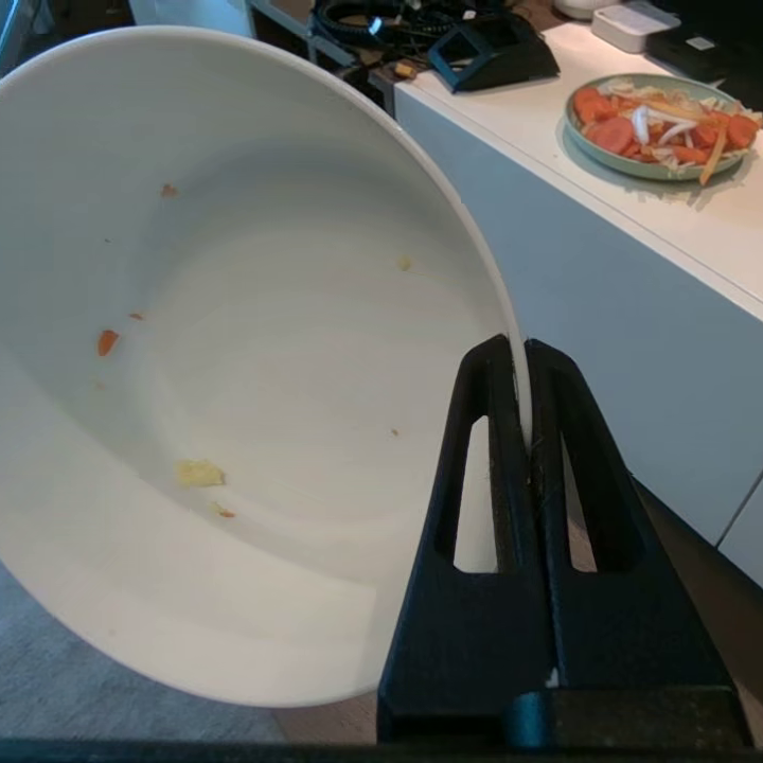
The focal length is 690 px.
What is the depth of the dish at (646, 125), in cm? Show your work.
True span ≈ 18.9 cm
Opposite edges: (565, 109), (750, 146)
Span in the image = √((750 - 565)² + (146 - 109)²) = 189 px
Distance from the camera = focal length · true span / span in the image = 690 · 18.9 / 189 = 69.0 cm
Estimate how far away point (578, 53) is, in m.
0.859
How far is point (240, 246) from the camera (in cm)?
16.4
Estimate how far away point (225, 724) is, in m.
0.718
